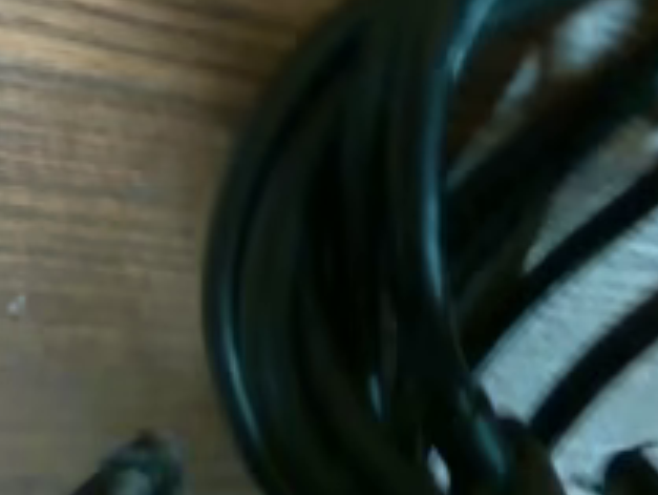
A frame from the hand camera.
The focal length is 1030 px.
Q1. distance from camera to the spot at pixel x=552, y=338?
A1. 15.1 centimeters

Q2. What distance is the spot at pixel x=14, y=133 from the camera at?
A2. 11.0 centimeters

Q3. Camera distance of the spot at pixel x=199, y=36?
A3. 11.2 centimeters

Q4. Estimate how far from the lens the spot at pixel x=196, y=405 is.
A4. 13.5 centimeters

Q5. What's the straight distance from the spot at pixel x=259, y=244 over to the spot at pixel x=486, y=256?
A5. 3.0 centimeters

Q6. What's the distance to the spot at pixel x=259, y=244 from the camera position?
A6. 10.9 centimeters

